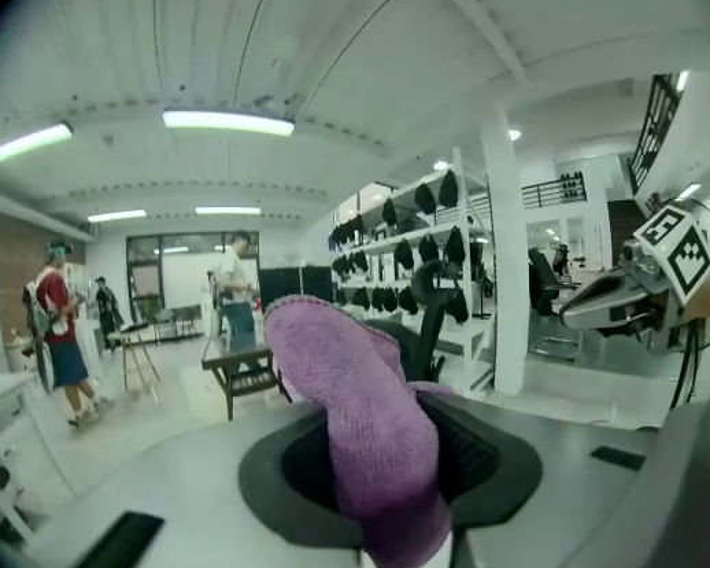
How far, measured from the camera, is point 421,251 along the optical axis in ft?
5.151

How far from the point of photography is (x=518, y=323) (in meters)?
1.378

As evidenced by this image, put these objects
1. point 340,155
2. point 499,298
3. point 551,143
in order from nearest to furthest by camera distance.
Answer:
point 499,298 → point 340,155 → point 551,143

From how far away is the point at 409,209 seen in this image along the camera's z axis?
2.260 m

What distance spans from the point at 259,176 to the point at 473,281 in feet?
12.090

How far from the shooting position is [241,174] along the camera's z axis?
315.4 centimetres

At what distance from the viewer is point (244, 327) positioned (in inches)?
86.41

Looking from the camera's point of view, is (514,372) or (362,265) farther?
(362,265)

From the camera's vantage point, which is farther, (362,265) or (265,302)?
(362,265)

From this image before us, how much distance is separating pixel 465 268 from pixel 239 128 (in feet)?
9.135

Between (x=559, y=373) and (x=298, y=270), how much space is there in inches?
105.14

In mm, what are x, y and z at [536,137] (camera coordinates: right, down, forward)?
(5465, -4724, 4220)

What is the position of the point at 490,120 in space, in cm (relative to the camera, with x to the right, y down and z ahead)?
(118.3, -154.8, 137.9)

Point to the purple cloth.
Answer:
(363, 417)

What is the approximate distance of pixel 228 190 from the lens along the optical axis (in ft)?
11.167

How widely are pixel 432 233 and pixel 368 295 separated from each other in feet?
3.686

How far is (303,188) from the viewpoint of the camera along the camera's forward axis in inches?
156.63

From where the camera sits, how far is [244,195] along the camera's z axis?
140.10 inches
